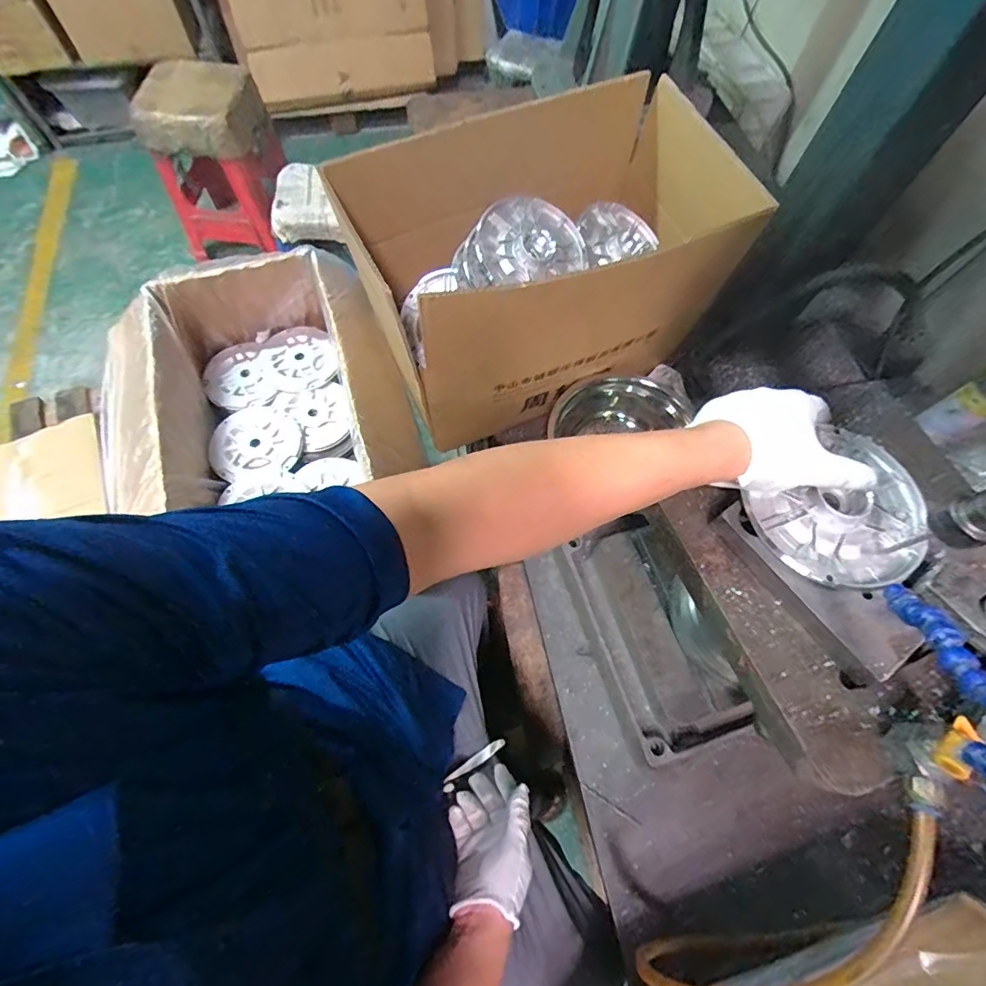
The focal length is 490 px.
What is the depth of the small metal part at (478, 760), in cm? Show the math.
Edge pixels: (444, 785), (505, 741)
Real span: about 9.1 cm
Apparent span = sqrt((505 - 444)^2 + (785 - 741)^2) = 75 px
Depth = focal length * real span / apparent span = 490 * 9.1 / 75 = 59.5 cm
